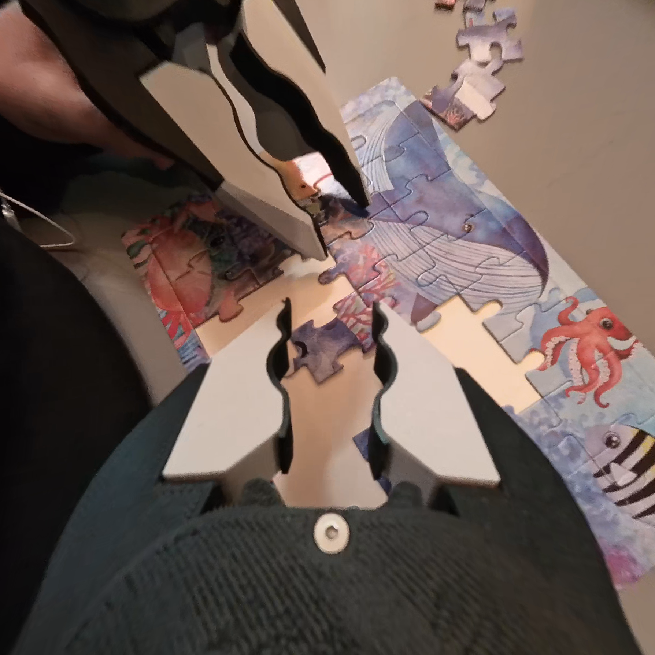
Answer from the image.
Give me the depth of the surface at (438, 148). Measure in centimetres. ~19.0 centimetres
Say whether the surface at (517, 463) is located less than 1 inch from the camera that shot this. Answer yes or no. No
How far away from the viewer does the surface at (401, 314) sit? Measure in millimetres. ~168 millimetres
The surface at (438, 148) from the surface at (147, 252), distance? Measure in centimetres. ~20.0 centimetres
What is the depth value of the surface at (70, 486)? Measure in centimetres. ~13.3 centimetres
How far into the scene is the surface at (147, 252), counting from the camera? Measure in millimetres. ~194 millimetres
